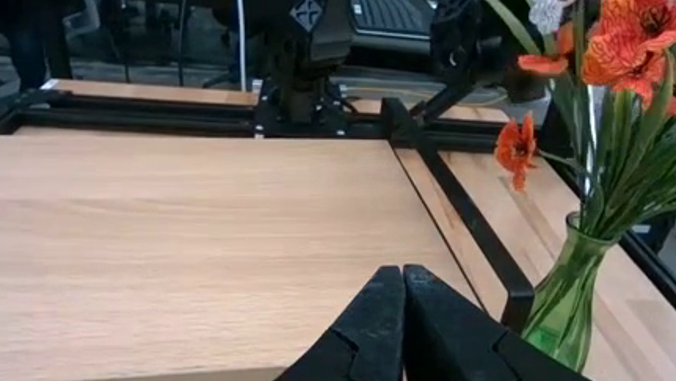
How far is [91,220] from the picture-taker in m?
0.257

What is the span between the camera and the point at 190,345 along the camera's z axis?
19.5cm

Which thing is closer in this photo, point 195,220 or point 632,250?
point 195,220

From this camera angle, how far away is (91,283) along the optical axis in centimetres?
21.9

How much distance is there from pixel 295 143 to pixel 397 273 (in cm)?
26.3

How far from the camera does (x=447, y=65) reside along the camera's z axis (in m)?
0.446

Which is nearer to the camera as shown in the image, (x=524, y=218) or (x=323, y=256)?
(x=323, y=256)

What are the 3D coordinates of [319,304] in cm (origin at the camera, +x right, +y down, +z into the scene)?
(-0.8, 5.0, 22.1)

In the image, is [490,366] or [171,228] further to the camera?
[171,228]

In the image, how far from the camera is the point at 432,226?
283 mm

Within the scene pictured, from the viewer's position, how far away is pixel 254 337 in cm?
20.2

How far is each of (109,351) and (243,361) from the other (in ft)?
0.166

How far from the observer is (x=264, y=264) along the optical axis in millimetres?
241

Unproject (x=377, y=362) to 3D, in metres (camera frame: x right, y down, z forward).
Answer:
(0.005, 0.022, 0.064)

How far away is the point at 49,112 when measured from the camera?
26.91 inches

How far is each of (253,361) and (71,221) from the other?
0.130m

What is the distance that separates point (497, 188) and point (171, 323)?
0.523 metres

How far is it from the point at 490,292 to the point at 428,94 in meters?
0.780

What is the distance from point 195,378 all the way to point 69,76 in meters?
2.421

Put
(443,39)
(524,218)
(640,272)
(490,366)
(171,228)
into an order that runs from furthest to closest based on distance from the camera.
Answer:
(524,218) > (640,272) > (443,39) > (171,228) > (490,366)

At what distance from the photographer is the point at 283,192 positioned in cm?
29.8

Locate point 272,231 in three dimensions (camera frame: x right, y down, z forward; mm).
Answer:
(-34, 21, 264)

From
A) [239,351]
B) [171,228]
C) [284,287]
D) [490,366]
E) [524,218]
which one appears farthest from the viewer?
[524,218]
